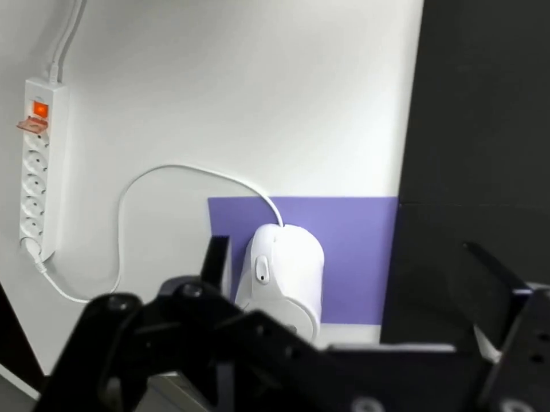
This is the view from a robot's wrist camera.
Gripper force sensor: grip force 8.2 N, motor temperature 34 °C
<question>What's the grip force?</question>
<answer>8.2 N</answer>
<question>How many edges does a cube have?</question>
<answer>12 edges</answer>
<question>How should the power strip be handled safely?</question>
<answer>Keep it dry; don't pull its cords</answer>
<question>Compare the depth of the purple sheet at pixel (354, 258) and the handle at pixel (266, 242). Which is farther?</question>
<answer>Between the purple sheet at pixel (354, 258) and the handle at pixel (266, 242), the more distant from the lens is the purple sheet.</answer>
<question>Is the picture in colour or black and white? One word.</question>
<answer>Colour</answer>
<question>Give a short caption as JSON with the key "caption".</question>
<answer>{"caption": "A white corded appliance on a purple mat beside a power strip"}</answer>
